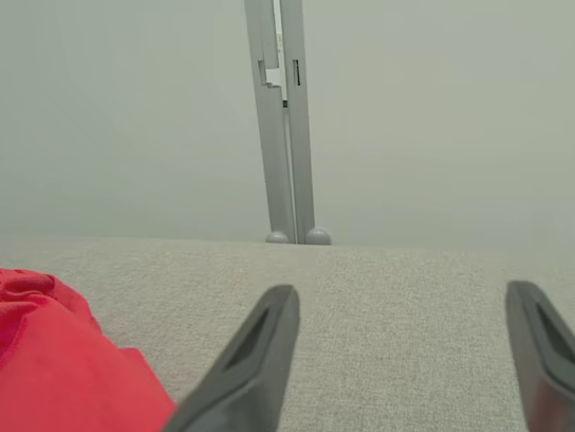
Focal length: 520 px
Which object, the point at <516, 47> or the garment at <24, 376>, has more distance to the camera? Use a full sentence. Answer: Of the point at <516, 47> and the garment at <24, 376>, the more distant from the viewpoint is the point at <516, 47>.
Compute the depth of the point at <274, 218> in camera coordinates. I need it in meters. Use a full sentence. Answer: From the viewpoint of this photo, the point at <274, 218> is 0.870 meters away.
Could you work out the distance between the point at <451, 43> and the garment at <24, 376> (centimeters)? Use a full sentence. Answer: The point at <451, 43> and the garment at <24, 376> are 63.9 centimeters apart.
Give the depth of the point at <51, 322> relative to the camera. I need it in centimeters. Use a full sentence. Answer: The z-distance from the camera to the point at <51, 322> is 31.8 centimeters.
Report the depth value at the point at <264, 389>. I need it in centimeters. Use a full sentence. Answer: From the viewpoint of this photo, the point at <264, 389> is 8.5 centimeters away.
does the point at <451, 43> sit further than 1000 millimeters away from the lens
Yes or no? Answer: no
